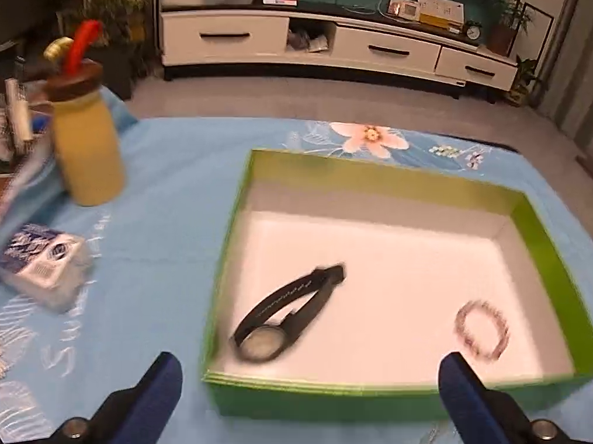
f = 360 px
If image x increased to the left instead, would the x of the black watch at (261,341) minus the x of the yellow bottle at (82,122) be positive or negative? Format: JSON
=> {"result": "negative"}
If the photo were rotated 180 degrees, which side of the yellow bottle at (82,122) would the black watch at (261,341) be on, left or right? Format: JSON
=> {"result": "left"}
